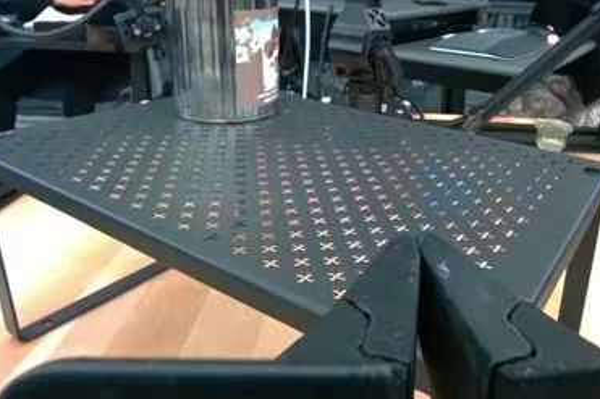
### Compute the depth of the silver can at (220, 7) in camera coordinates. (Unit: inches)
12.8

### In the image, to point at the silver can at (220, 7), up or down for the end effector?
up

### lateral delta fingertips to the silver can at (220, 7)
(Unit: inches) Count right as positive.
-3.9

